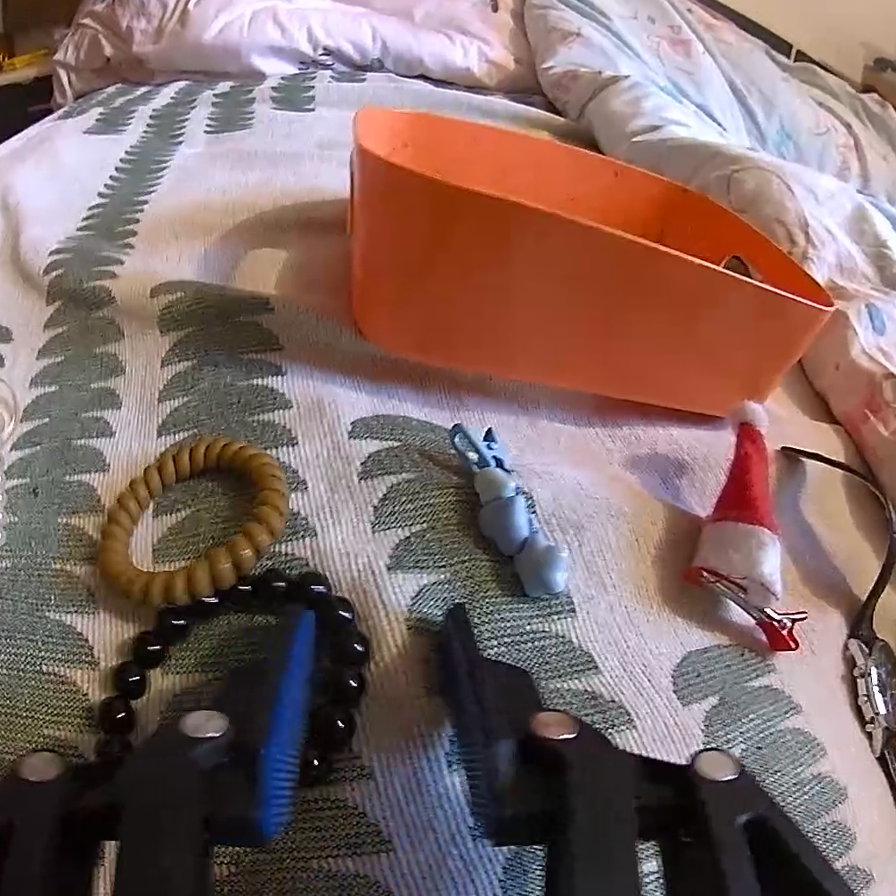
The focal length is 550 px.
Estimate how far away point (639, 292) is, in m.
0.148
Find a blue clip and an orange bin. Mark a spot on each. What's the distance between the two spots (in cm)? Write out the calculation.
Blue clip: at (507, 521), depth ≈ 13.8 cm
Orange bin: at (501, 252), depth ≈ 14.4 cm
Gap in the image plane ≈ 7.5 cm
Depth gap = 14.4 - 13.8 = 0.6 cm
Distance = sqrt(gap in the image plane^2 + depth gap^2) = sqrt(7.5^2 + 0.6^2) = 7.5 cm
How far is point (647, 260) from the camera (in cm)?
13.8
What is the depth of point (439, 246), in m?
0.147
